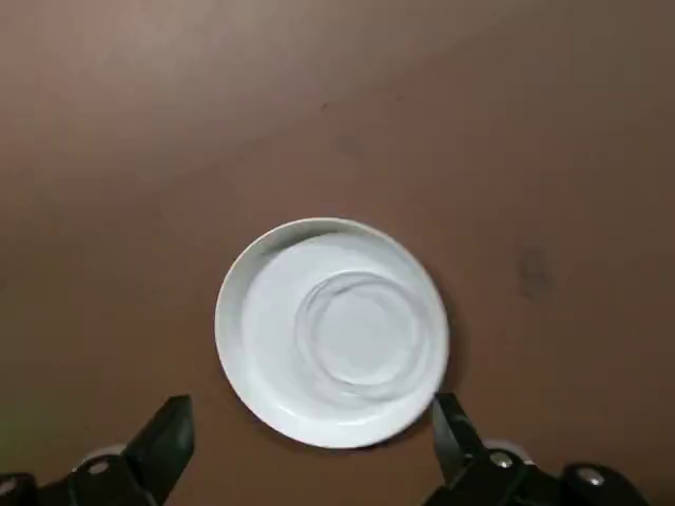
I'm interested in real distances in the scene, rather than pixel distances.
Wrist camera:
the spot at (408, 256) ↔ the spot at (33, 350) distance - 38.0 centimeters
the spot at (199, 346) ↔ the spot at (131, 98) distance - 22.1 centimeters
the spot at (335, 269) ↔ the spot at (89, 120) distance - 25.4 centimeters
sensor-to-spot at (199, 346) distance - 36.1 centimeters
